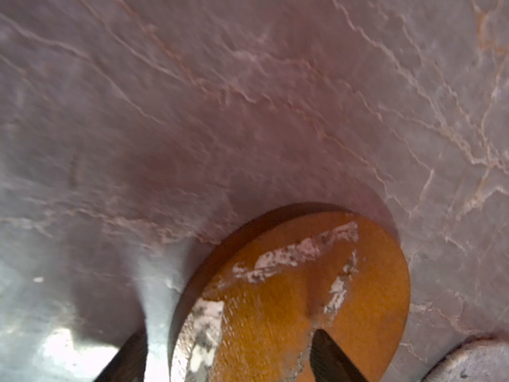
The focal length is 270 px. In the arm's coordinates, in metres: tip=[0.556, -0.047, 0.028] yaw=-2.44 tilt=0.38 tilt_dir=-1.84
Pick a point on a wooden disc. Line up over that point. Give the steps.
Wooden disc: pixel (322, 272)
Spot straight below the gripper: (226, 346)
Offset right in the picture ≈ 0.038 m
Offset up in the picture ≈ 0.022 m
Picture right, in the arm's axes = (cos(yaw), sin(yaw)) = (cos(-2.44), sin(-2.44)) = (-0.764, -0.645)
Picture up, in the arm's axes = (-sin(yaw), cos(yaw)) = (0.645, -0.764)
Move = offset right × picture right + offset up × picture up = 0.038 × (-0.764, -0.645) + 0.022 × (0.645, -0.764) = (-0.015, -0.041) m
Target = tip + move = (0.556, -0.047) + (-0.015, -0.041) = (0.541, -0.088) m
Length of the move = √((-0.015)² + (-0.041)²) = 0.044 m
Lined up to begin with (within 0.02 m)? 0.044 ≥ 0.02, so no
